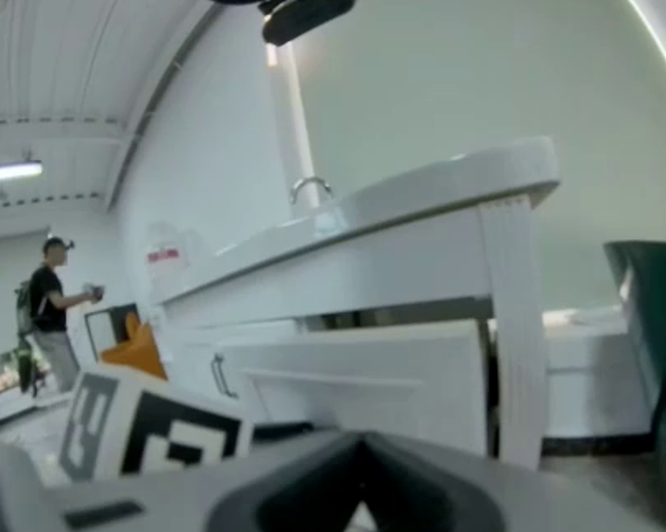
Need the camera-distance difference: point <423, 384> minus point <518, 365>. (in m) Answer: around -0.060 metres
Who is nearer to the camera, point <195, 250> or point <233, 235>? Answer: point <233, 235>
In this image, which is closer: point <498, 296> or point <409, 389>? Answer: point <409, 389>
